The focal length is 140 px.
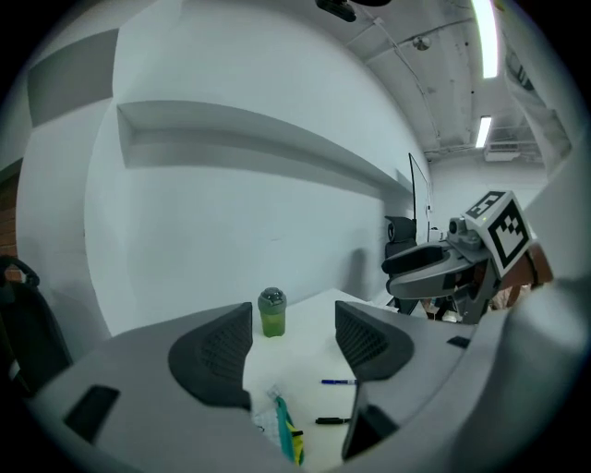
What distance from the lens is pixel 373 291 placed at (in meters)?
1.188

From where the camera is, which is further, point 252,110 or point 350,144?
point 350,144

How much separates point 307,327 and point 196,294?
41.4cm

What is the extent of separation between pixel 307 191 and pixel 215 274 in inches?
21.53

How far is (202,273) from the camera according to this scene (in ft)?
1.440

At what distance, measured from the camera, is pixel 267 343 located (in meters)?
0.352

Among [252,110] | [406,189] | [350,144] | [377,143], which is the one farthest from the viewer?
[406,189]

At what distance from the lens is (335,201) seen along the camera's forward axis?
79.4 centimetres

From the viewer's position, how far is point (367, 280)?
3.575ft

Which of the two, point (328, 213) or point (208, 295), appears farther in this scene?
point (328, 213)

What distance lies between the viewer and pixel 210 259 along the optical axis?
453 mm

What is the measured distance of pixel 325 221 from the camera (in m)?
0.754

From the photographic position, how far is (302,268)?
0.683m

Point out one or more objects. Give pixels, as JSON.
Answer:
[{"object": "pouch", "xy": [286, 430]}]

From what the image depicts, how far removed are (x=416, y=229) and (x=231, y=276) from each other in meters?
1.160

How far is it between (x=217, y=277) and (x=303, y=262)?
0.396 metres

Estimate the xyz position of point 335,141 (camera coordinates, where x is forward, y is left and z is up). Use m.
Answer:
(0.552, -0.185, 0.422)

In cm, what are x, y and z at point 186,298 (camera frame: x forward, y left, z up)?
(40.4, 39.1, -23.4)
